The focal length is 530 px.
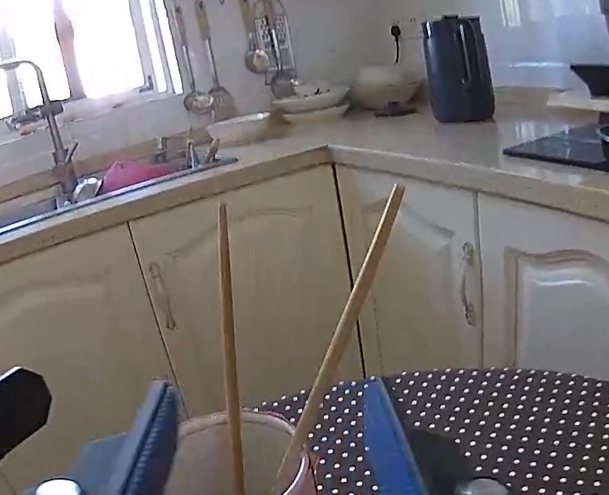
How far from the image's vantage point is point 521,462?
0.316 m

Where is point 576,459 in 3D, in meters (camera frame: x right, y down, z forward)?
(0.187, 0.141, 0.303)

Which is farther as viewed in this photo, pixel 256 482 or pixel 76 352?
pixel 76 352

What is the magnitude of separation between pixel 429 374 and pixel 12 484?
93.8cm

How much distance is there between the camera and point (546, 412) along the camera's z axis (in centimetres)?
35.5

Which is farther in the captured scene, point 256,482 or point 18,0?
point 18,0

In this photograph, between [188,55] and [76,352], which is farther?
[188,55]

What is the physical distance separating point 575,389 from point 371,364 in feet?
2.825

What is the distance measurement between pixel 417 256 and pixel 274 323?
0.346 m

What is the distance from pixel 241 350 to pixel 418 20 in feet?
3.668

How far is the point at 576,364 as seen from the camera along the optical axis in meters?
0.648

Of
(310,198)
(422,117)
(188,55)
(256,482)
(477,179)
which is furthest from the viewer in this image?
(188,55)

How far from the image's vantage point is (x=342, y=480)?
336 millimetres

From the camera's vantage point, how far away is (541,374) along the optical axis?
0.400 m

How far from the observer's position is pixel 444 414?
1.253ft

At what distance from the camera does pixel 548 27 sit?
1129mm

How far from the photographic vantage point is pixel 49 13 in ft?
4.345

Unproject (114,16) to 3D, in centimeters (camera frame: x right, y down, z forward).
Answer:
(-56.5, -70.6, 142.2)

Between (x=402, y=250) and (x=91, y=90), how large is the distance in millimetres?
1058

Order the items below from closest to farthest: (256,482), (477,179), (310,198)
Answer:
1. (256,482)
2. (477,179)
3. (310,198)

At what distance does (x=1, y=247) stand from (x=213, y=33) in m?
0.947

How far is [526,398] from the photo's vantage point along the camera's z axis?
1.231 ft

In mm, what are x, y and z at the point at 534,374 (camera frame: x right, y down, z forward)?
(193, 104, 402)
